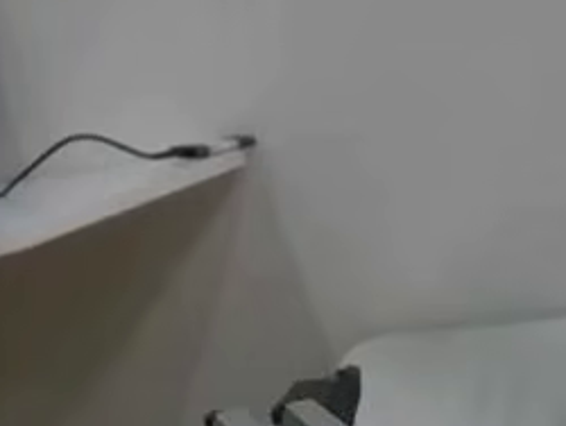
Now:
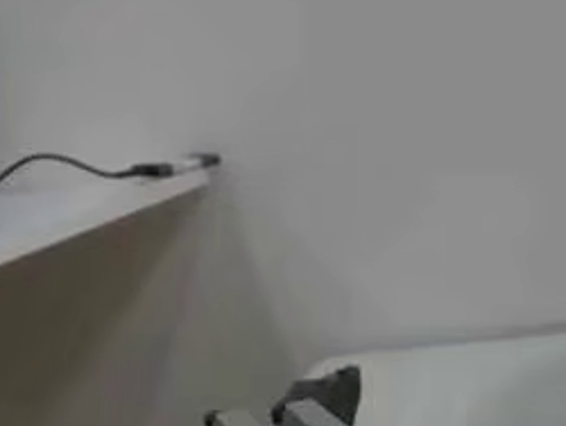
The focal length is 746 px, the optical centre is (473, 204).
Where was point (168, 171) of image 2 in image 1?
[205, 152]
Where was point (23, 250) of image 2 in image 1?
[67, 227]
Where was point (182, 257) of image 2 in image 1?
[218, 238]
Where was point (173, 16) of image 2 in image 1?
out of view
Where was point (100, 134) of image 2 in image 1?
[136, 116]
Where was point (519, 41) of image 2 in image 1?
[556, 15]
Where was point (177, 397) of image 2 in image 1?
[215, 378]
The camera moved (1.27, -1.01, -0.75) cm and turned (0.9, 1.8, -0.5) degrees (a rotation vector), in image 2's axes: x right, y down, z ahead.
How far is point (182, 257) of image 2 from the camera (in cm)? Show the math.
Same point in image 1: (218, 238)
Lens distortion: small
Corrected for the turn = (218, 238) rotated by (-0.9, -1.8, 0.5) degrees = (191, 248)
Parallax in x = 191 − 182 = 9 px, too small to triangulate
Depth by eye ≈ 78.3 cm
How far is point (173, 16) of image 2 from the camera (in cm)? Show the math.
Same point in image 1: out of view, so can't triangulate
Depth by eye ≈ 73.6 cm
